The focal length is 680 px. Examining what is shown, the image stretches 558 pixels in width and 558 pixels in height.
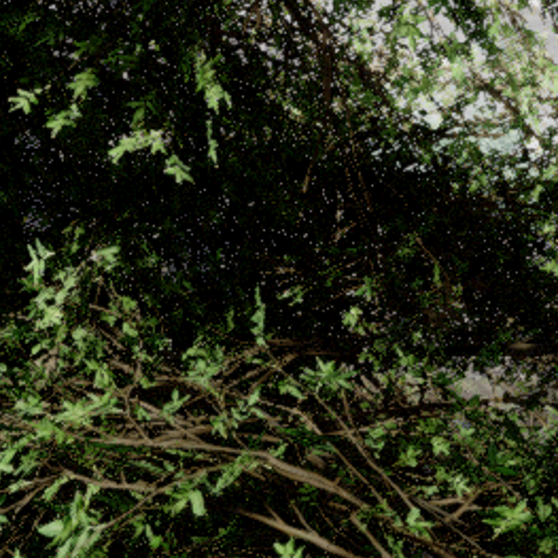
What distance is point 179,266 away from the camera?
13.6 feet

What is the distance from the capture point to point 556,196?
220 inches

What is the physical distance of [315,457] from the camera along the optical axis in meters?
2.68

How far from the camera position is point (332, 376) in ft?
5.89

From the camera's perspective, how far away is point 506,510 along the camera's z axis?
4.30 ft
